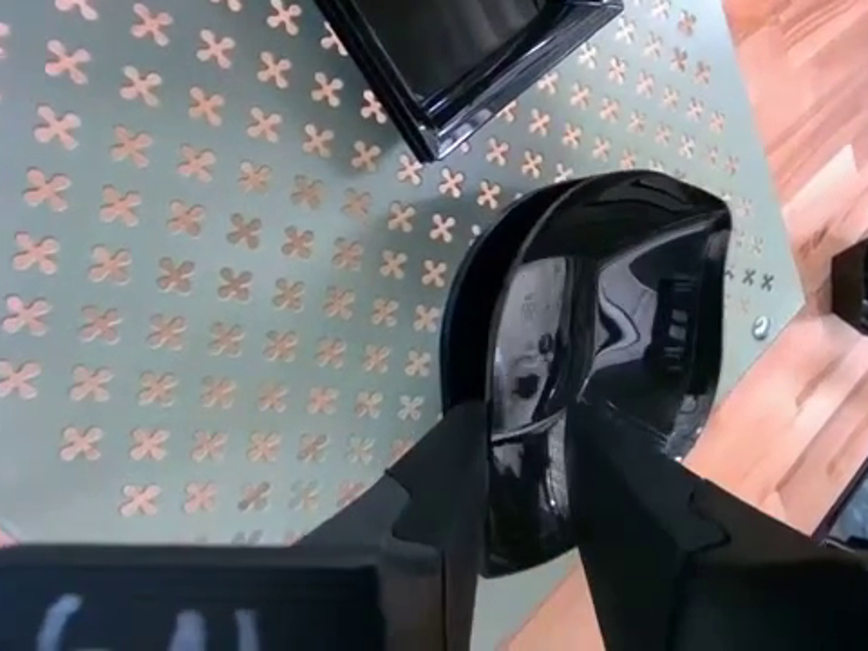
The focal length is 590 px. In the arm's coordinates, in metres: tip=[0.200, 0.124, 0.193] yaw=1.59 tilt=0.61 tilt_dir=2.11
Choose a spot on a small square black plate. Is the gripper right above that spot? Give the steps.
Small square black plate: pixel (449, 55)
Going straight down, the gripper lands at: (430, 397)
Gap right in the image ≈ -0.004 m
Gap up in the image ≈ 0.078 m
Image right, in the arm's axes = (cos(yaw), sin(yaw)) = (cos(1.59), sin(1.59)) = (-0.019, 1.000)
Image up, in the arm's axes = (-sin(yaw), cos(yaw)) = (-1.000, -0.019)
Move = gap right * image right + gap up * image up = -0.004 * (-0.019, 1.000) + 0.078 * (-1.000, -0.019) = (-0.078, -0.005) m
Target = tip + move = (0.200, 0.124) + (-0.078, -0.005) = (0.122, 0.119) m
Length of the move = sqrt((-0.078)^2 + (-0.005)^2) = 0.078 m
Lined up (within 0.02 m)? 0.078 >= 0.02, so no
